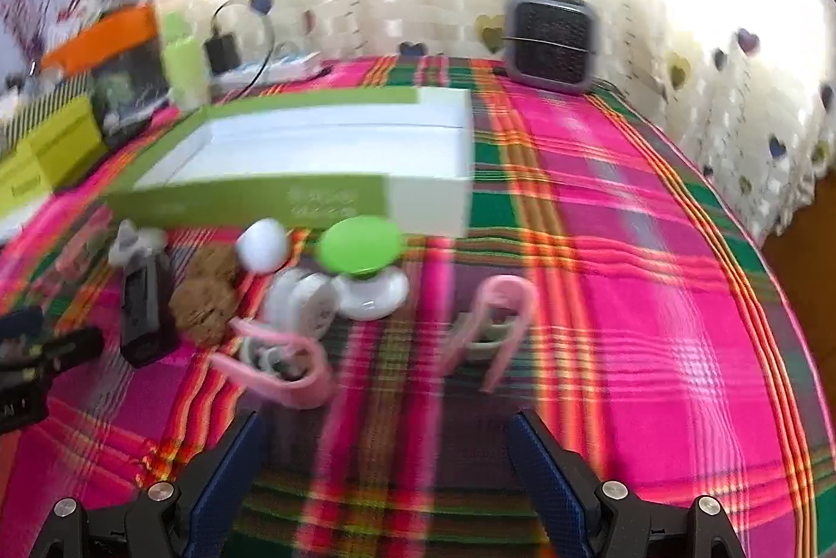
Setting something down next to the small grey heater at (551,36) but not between the green round lid at (361,244) and the small grey heater at (551,36), which side of the small grey heater at (551,36) should it go, left or right?
right
A scanner reads this picture one horizontal line at a time, beginning with the top line. Which of the small grey heater at (551,36) or the green round lid at (361,244) does it reach first?
the small grey heater
If you tore the picture into two strips with a vertical tear separating the green round lid at (361,244) from the small grey heater at (551,36), which strip would the green round lid at (361,244) be on, the left or right strip?
left
Rejecting the object shown lower in the frame, which of the small grey heater at (551,36) or the green round lid at (361,244) would be chosen?
the small grey heater
Suppose the right side of the image were blacked out. Would the white ball at (261,247) be hidden?
no
Gust hitting the white ball at (261,247) on its centre-facing side: would it move right or left in the photo?
left
